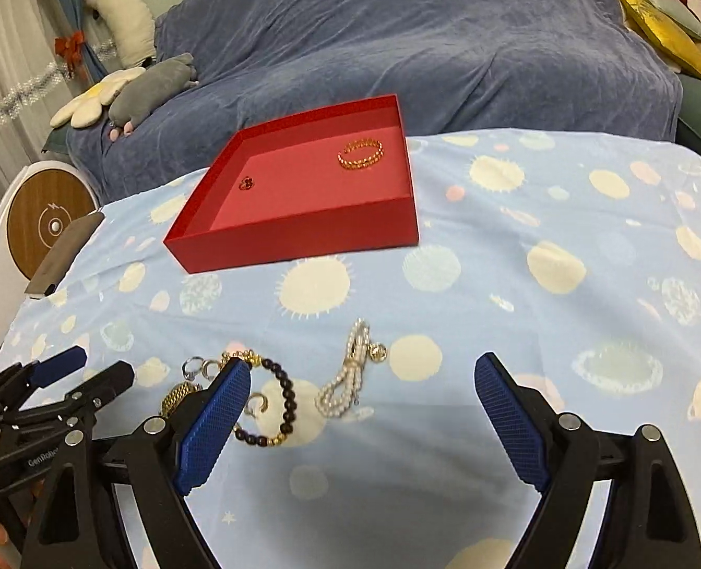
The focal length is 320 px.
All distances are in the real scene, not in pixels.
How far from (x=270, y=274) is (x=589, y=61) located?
3.220 feet

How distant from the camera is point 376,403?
0.19 m

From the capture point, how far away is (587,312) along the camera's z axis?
18.4 cm

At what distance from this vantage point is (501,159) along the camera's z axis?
12.49 inches

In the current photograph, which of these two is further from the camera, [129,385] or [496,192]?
[496,192]

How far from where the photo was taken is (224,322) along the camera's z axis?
260mm

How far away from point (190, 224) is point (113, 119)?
1.13 meters

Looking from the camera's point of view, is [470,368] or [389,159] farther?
[389,159]

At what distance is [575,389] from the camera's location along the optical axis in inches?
6.28

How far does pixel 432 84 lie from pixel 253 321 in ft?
2.36

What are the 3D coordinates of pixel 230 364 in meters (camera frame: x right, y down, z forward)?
(-0.043, 0.029, 0.106)

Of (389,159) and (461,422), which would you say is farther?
(389,159)

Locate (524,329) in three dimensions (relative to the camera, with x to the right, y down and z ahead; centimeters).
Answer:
(11.9, 3.2, 19.7)

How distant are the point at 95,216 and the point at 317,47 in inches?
35.34

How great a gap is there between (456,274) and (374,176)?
159 mm

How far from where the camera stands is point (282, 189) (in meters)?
0.37

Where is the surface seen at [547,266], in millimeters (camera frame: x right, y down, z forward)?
(150, -12, 212)

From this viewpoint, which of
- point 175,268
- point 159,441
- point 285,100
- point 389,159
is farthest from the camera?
point 285,100

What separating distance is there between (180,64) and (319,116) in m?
1.14

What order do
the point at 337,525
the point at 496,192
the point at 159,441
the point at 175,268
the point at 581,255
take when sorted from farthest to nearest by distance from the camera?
the point at 175,268 > the point at 496,192 > the point at 581,255 > the point at 337,525 > the point at 159,441

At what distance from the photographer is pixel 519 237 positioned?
0.23 m

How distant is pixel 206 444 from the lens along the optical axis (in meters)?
0.08

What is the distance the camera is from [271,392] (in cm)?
21.1
